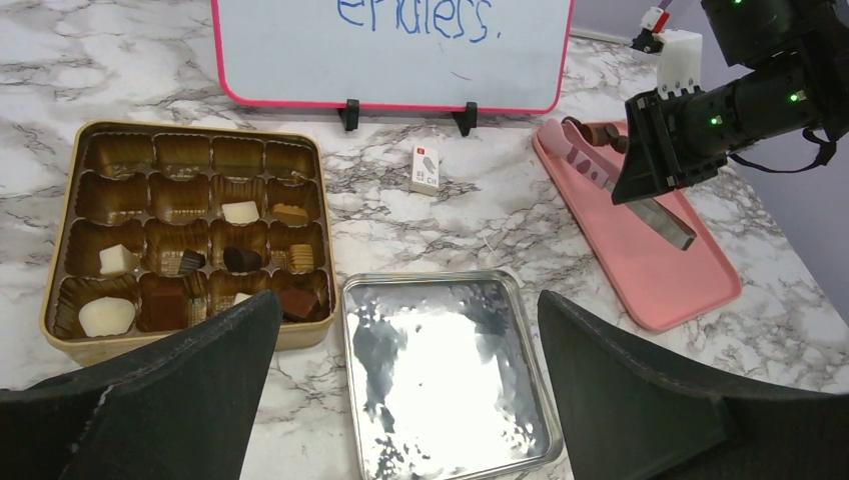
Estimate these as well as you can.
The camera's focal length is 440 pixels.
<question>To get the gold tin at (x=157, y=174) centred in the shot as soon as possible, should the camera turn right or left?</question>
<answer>left</answer>
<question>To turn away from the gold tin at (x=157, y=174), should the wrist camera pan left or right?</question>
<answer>right</answer>
